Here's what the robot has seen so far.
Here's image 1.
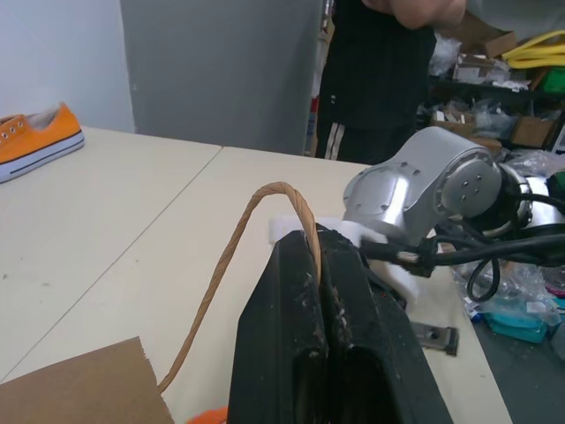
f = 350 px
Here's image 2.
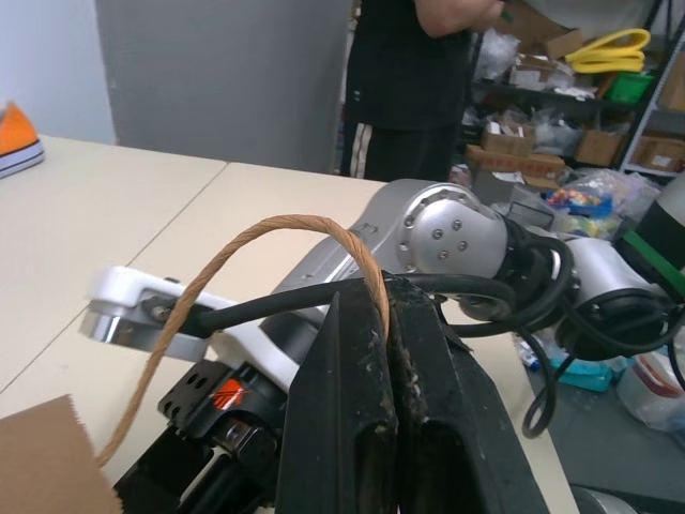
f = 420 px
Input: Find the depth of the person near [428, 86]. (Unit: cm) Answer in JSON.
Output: {"answer_cm": 88.8}
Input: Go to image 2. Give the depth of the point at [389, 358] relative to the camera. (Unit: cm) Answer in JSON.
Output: {"answer_cm": 6.9}
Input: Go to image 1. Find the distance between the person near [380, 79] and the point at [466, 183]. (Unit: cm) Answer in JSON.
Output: {"answer_cm": 71.8}
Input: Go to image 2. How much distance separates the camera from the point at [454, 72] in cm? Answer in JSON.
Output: {"answer_cm": 89.0}
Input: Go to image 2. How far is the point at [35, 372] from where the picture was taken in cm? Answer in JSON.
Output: {"answer_cm": 29.5}
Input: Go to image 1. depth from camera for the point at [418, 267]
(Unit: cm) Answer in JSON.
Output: {"answer_cm": 21.6}
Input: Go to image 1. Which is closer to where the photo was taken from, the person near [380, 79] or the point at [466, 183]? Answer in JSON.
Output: {"answer": "point at [466, 183]"}
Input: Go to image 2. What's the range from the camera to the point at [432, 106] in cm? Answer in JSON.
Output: {"answer_cm": 90.5}
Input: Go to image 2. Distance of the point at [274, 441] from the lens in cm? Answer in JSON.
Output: {"answer_cm": 14.6}
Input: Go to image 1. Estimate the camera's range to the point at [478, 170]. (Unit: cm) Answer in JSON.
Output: {"answer_cm": 23.4}
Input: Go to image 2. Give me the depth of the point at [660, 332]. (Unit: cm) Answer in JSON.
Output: {"answer_cm": 23.1}
